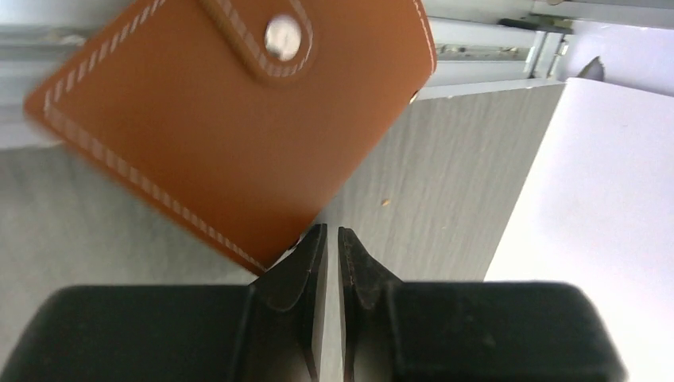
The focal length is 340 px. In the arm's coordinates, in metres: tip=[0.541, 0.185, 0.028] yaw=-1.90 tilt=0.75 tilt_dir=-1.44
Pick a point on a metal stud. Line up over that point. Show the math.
Metal stud: at (284, 32)
Spot straight below the gripper: (321, 228)
Gap right in the picture ≈ -0.020 m
Gap up in the picture ≈ 0.082 m
Picture right, in the arm's axes = (cos(yaw), sin(yaw)) = (cos(-1.90), sin(-1.90)) = (-0.323, -0.946)
Picture up, in the arm's axes = (-sin(yaw), cos(yaw)) = (0.946, -0.323)
Move = gap right × picture right + gap up × picture up = -0.020 × (-0.323, -0.946) + 0.082 × (0.946, -0.323) = (0.084, -0.008) m
Target = tip + move = (0.541, 0.185) + (0.084, -0.008) = (0.625, 0.177) m
Length of the move = √(0.084² + (-0.008)²) = 0.084 m
Lined up before the move (within 0.02 m)? 0.084 ≥ 0.02, so no
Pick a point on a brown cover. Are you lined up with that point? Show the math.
Brown cover: at (232, 133)
Spot straight below the gripper: (321, 228)
Gap right in the picture ≈ -0.037 m
Gap up in the picture ≈ 0.057 m
Picture right, in the arm's axes = (cos(yaw), sin(yaw)) = (cos(-1.90), sin(-1.90)) = (-0.323, -0.946)
Picture up, in the arm's axes = (-sin(yaw), cos(yaw)) = (0.946, -0.323)
Move = gap right × picture right + gap up × picture up = -0.037 × (-0.323, -0.946) + 0.057 × (0.946, -0.323) = (0.066, 0.017) m
Target = tip + move = (0.541, 0.185) + (0.066, 0.017) = (0.607, 0.202) m
Length of the move = √(0.066² + 0.017²) = 0.068 m
Lined up (within 0.02 m)? 0.068 ≥ 0.02, so no
